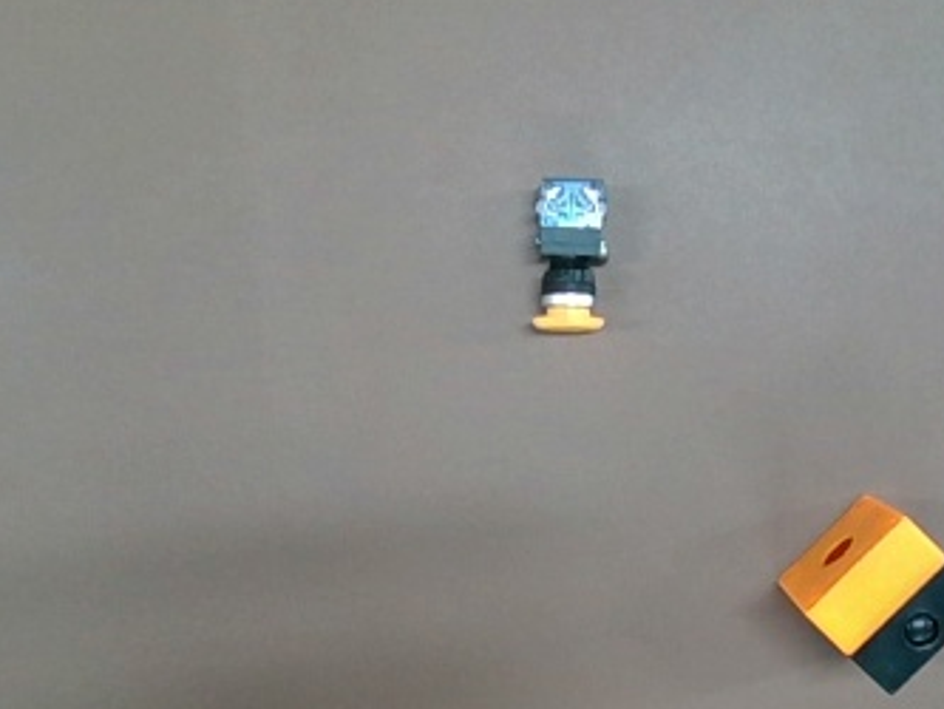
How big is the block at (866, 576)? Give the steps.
Real size ≈ 9.0 cm
Edges: (824, 533), (940, 650)
Size in pixels = sqrt((940 - 824)^2 + (650 - 533)^2) = 165 px
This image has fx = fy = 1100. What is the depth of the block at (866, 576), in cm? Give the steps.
Depth = focal length * real size / size in pixels = 1100 * 9.0 / 165 = 60.0 cm
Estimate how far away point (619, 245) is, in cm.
60.2
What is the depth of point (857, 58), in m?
0.58
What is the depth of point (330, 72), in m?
0.59
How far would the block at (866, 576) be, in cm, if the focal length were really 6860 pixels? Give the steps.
Depth = focal length * real size / size in pixels = 6860 * 9.0 / 165 = 374.2 cm
